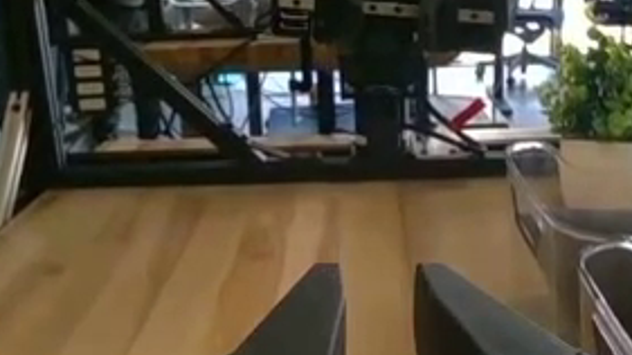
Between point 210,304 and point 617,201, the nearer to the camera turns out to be point 210,304.
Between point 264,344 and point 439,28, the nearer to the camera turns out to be point 264,344.
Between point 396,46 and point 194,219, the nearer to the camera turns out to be point 396,46.
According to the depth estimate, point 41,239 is sixty-seven centimetres from the camera.
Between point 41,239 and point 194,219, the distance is fourteen centimetres.
